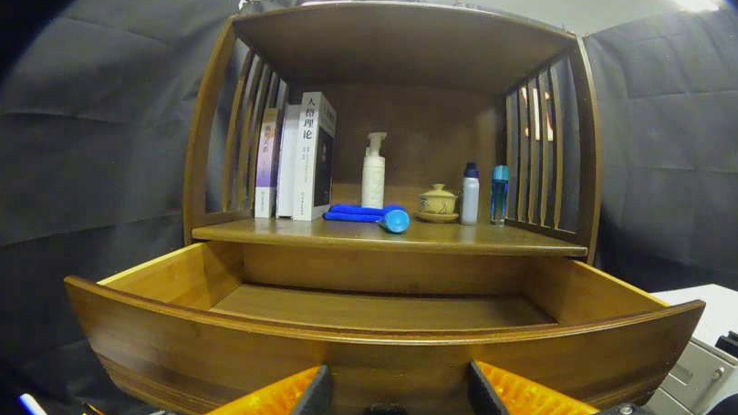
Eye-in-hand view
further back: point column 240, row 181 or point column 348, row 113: point column 348, row 113
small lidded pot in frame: yes
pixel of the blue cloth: column 356, row 213
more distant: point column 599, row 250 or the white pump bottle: point column 599, row 250
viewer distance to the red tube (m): not in this picture
